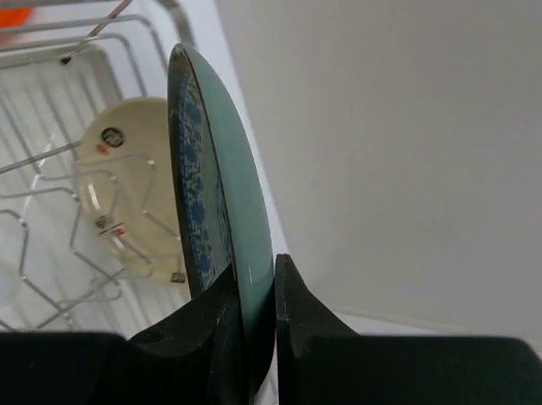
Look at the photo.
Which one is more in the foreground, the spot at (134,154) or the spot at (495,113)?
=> The spot at (134,154)
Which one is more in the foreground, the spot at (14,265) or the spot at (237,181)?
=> The spot at (237,181)
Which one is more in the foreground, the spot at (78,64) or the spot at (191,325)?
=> The spot at (191,325)
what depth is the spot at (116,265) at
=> 372 millimeters
